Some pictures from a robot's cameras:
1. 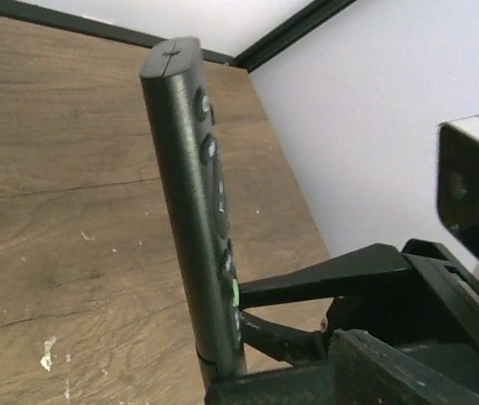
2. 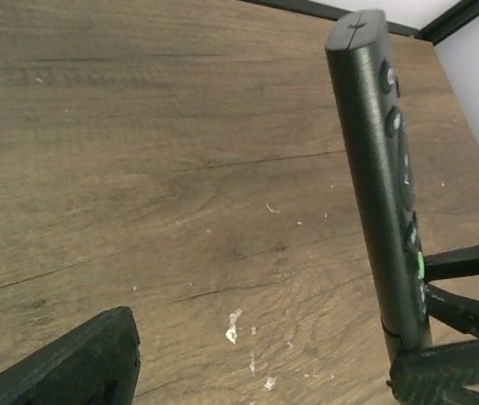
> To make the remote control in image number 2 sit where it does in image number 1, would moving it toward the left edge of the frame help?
yes
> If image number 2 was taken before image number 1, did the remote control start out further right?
yes
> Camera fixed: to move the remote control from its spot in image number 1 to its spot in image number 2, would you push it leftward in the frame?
no
